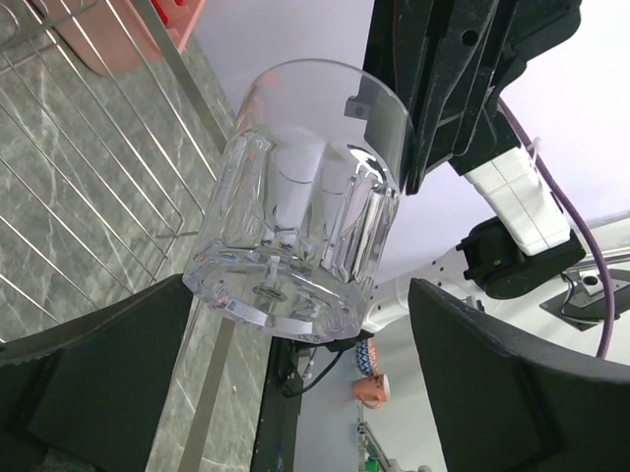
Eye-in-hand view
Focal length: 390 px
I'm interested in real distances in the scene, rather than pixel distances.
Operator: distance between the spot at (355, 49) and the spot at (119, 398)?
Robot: Straight-line distance, the spot at (355, 49) to the spot at (119, 398): 0.670 m.
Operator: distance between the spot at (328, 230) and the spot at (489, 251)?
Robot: Straight-line distance, the spot at (328, 230) to the spot at (489, 251): 0.440 m.
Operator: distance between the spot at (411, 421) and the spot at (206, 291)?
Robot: Straight-line distance, the spot at (411, 421) to the spot at (206, 291): 1.210 m.
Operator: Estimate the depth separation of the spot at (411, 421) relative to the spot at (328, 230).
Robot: Relative to the spot at (328, 230), the spot at (411, 421) is further back by 1.042 m.
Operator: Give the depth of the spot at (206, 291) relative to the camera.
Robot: In camera coordinates, the spot at (206, 291) has a depth of 0.135 m.
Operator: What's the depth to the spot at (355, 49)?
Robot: The spot at (355, 49) appears at a camera distance of 0.649 m.
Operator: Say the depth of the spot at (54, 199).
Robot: The camera is separated from the spot at (54, 199) by 0.306 m.
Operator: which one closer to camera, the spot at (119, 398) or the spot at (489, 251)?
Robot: Measured from the camera, the closer of the spot at (119, 398) and the spot at (489, 251) is the spot at (119, 398).
